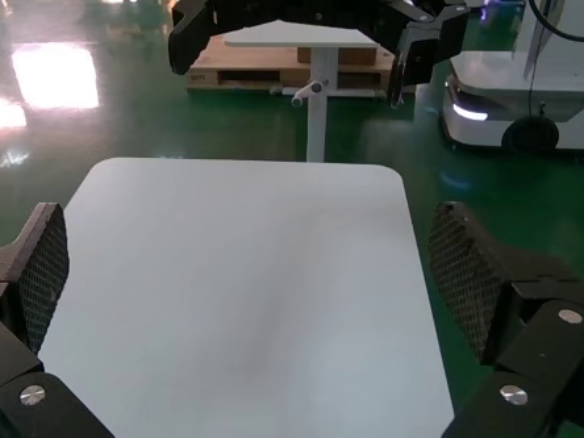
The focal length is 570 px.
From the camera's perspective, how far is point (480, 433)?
8.5cm

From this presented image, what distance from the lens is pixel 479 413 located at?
0.290 ft

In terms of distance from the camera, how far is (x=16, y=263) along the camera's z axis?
12.0 centimetres

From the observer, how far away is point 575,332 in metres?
0.108
